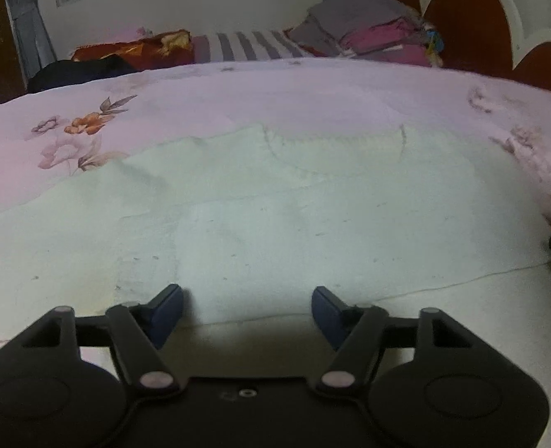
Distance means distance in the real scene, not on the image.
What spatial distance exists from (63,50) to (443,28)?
2.034 meters

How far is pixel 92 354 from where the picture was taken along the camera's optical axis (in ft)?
0.428

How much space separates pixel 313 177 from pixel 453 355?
185mm

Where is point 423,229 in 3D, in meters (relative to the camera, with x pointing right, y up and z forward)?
(0.108, -0.004, 0.206)

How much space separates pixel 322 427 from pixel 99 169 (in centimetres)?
25.5

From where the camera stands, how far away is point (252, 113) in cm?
29.8

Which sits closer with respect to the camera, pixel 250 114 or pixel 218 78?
pixel 250 114

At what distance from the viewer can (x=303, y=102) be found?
1.054 ft

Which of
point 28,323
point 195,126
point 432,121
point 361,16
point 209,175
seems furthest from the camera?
point 361,16

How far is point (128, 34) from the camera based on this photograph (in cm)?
132.6

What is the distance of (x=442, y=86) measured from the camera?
0.412m

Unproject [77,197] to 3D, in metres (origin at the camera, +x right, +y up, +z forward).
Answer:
(-0.158, 0.021, 0.209)

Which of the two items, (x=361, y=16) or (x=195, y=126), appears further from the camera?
(x=361, y=16)

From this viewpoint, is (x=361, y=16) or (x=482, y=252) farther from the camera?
(x=361, y=16)

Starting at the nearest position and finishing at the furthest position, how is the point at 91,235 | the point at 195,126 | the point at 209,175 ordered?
the point at 91,235
the point at 209,175
the point at 195,126

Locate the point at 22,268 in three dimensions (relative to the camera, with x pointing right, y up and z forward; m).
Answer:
(-0.179, -0.033, 0.163)

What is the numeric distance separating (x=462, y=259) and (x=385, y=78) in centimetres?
31.9

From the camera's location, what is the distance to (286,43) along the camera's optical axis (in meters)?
1.326

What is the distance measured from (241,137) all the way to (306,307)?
167mm

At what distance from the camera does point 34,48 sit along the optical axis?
103.7 cm

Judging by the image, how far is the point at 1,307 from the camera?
0.463 feet

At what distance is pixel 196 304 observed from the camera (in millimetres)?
160

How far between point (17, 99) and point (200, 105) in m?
0.353
